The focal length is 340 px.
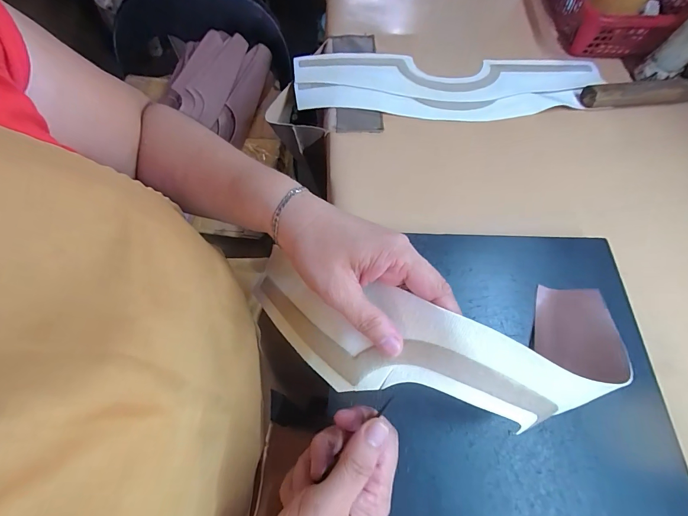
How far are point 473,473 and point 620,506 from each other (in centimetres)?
11.2

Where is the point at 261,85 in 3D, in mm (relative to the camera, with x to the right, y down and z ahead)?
(-173, -362, 705)

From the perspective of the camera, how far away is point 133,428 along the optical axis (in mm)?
146

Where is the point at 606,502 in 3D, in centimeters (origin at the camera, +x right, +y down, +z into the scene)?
(20.5, 19.1, 26.2)

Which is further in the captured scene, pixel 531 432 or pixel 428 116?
pixel 428 116

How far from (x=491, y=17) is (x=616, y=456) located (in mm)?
628

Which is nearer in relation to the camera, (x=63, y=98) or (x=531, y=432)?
(x=63, y=98)

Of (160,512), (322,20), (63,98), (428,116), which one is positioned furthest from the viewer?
(322,20)

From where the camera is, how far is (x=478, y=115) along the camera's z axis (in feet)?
1.496

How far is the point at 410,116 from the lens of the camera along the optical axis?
0.448 m

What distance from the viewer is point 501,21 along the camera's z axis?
559 mm

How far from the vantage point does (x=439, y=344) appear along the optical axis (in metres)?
0.209

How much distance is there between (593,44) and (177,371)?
65.1cm

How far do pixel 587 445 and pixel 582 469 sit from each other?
0.061ft

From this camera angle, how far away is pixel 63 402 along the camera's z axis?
0.376 ft

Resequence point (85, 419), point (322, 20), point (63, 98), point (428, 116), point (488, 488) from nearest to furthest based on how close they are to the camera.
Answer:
point (85, 419), point (63, 98), point (488, 488), point (428, 116), point (322, 20)

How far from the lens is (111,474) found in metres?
0.139

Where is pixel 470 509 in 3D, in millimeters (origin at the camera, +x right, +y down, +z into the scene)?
(98, 194, 259)

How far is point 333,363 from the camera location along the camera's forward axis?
0.235 m

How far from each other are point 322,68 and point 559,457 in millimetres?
515

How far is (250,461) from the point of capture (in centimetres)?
25.9

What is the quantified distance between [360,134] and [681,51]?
16.77 inches

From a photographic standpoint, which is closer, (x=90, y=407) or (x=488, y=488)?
(x=90, y=407)
